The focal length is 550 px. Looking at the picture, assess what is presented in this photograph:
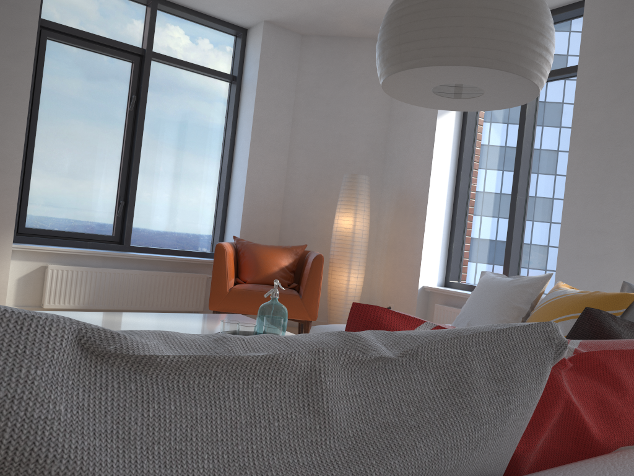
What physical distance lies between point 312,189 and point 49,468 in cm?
541

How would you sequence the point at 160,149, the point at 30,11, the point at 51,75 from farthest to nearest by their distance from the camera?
the point at 160,149
the point at 51,75
the point at 30,11

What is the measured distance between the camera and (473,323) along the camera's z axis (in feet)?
9.72

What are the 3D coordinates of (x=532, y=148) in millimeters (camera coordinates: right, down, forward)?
(1839, -763, 4680)

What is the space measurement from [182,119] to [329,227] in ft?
5.97

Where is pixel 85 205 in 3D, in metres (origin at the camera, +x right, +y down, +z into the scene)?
(-2.11, -0.30, 5.00)

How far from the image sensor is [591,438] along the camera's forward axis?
58cm

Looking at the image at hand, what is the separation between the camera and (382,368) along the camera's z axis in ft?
1.31

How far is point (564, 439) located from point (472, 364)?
242 millimetres

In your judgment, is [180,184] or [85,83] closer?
[85,83]

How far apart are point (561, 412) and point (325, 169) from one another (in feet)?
16.7

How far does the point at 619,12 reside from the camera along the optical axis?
3.71 m

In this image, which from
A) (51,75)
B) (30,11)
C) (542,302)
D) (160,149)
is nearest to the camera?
(542,302)

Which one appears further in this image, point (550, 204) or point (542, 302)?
point (550, 204)

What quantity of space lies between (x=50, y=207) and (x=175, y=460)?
5.10m

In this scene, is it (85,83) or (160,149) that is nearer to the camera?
(85,83)

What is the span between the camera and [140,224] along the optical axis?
530cm

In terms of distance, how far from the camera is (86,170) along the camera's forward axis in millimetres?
4990

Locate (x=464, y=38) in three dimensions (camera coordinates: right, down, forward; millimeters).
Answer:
(438, -593, 1636)

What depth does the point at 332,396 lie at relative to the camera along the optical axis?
0.36m

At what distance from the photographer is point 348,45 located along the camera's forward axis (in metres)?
5.60

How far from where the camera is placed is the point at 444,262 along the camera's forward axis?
5.14 metres

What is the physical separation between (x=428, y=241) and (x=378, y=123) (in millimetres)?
1349
